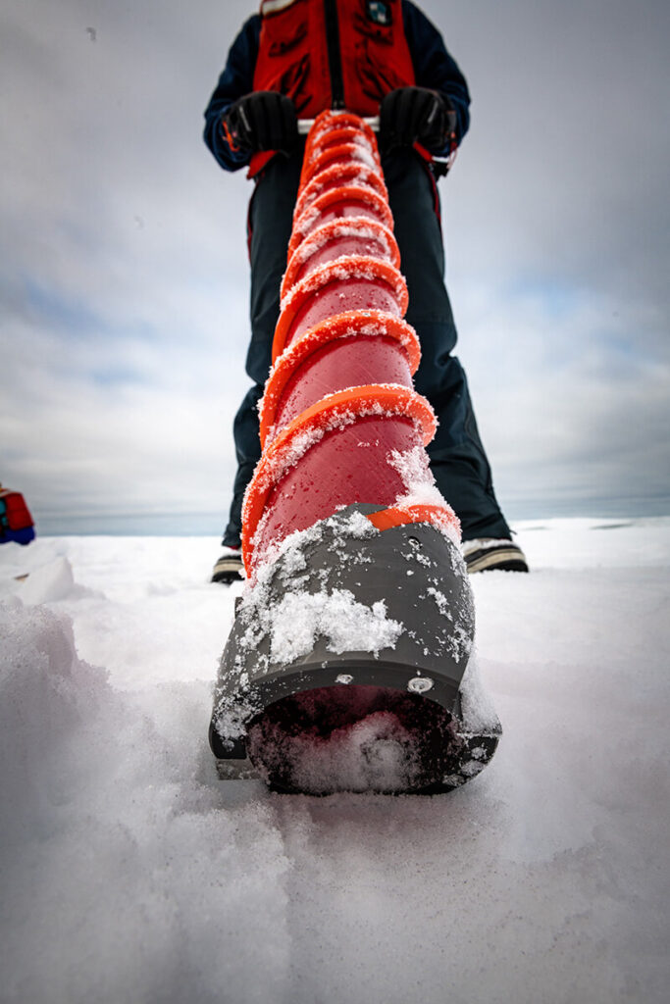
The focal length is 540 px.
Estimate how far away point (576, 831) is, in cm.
42.3
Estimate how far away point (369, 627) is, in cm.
39.2
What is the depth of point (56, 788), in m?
0.39
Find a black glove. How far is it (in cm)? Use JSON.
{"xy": [416, 119], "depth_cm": 107.3}
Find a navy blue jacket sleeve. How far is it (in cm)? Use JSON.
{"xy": [231, 92], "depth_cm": 135.7}
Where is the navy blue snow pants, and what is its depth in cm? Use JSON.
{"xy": [422, 315], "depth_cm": 116.8}
